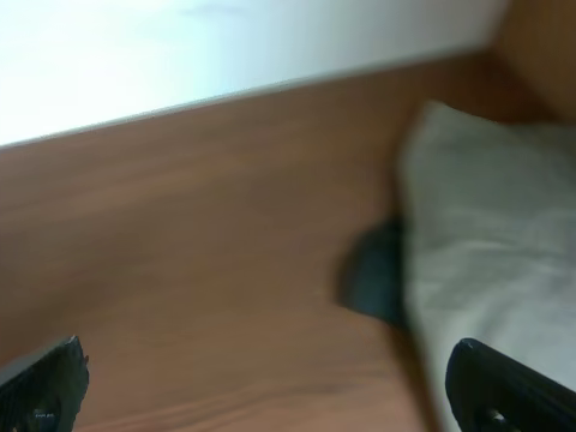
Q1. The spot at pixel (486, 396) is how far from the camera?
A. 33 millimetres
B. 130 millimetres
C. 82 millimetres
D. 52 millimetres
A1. C

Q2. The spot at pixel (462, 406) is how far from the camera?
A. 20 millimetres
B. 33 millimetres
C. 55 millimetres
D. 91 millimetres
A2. D

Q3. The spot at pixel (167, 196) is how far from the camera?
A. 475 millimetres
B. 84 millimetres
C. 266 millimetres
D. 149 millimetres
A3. A

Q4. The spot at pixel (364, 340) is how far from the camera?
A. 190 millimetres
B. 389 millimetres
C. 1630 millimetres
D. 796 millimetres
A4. B

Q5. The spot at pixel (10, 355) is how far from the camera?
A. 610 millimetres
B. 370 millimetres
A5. B

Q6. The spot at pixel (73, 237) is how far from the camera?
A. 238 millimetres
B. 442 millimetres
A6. B

